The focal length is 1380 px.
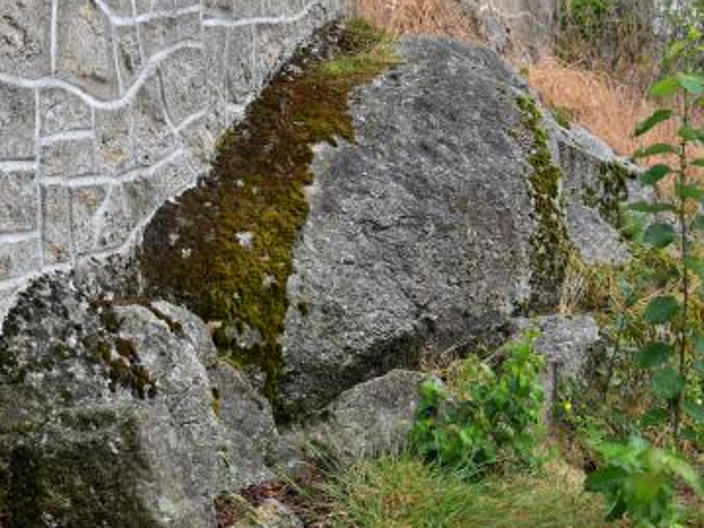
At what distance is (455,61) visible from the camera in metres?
5.32

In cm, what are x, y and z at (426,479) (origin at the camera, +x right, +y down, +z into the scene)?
(20, 59, 377)

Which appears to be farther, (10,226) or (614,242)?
(614,242)

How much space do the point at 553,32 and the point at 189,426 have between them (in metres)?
7.11

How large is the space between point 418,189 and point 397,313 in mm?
506

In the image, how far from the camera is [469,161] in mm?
4905

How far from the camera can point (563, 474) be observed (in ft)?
13.4

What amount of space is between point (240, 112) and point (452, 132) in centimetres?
77

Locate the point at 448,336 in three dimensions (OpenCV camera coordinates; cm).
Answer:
(32, 24, 457)

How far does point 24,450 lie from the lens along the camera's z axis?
3.36 metres

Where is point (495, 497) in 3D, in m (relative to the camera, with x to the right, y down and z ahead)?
(0.39, 0.64, 3.79)

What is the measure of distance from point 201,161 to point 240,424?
3.17 feet

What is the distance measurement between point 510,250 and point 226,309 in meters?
1.23

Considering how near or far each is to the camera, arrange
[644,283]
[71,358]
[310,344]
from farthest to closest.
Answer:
[644,283], [310,344], [71,358]

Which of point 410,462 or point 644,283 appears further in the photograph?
point 644,283

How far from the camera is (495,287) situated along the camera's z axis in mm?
4769

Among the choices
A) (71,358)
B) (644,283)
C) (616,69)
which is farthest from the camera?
(616,69)

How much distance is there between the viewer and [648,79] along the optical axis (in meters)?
8.36

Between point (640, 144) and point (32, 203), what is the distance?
4.05 metres

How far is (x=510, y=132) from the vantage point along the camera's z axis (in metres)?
5.14

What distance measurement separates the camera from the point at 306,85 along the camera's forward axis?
5.03m

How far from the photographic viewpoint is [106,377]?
3.54 metres

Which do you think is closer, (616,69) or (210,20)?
(210,20)
